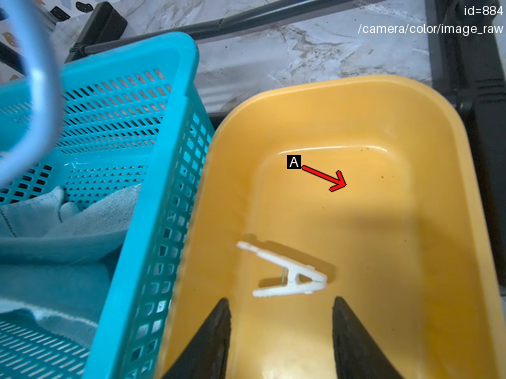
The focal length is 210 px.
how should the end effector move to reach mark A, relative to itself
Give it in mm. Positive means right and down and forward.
52, -9, 103
